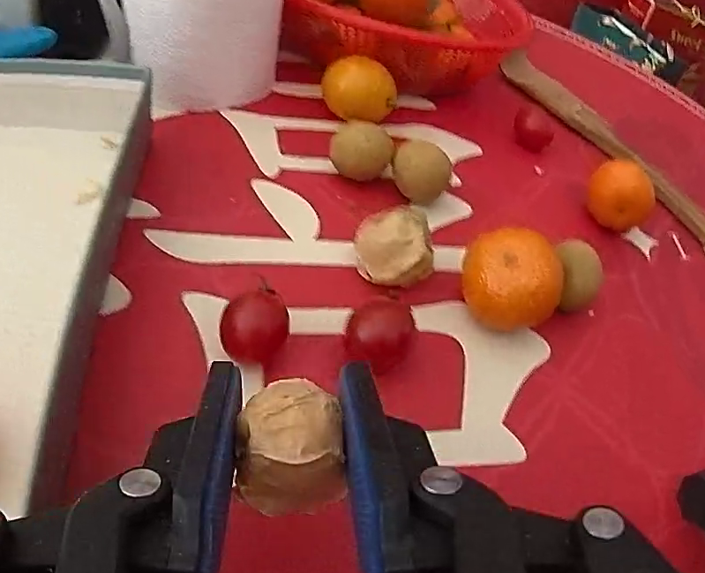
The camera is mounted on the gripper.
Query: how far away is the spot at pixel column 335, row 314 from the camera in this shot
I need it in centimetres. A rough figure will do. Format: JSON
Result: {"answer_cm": 19}
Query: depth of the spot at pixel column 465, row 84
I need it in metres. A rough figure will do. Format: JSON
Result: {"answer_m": 0.29}
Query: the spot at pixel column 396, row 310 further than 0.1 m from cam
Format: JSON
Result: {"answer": true}
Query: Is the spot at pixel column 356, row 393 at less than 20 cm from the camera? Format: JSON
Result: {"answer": true}
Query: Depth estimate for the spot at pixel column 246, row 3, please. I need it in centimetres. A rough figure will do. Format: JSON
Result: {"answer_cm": 22}
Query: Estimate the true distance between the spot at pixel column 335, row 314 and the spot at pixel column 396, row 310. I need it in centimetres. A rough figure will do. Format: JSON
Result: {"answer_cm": 3}
